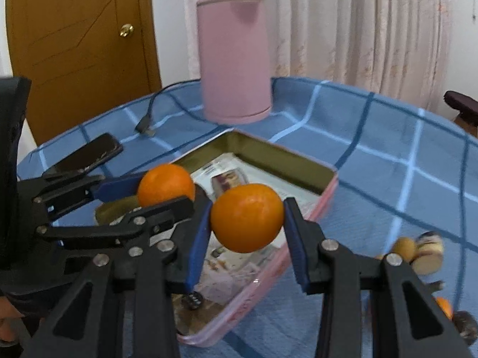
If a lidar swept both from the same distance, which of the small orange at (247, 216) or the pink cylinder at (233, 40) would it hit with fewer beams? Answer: The small orange.
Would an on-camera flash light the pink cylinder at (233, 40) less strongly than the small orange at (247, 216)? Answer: Yes.
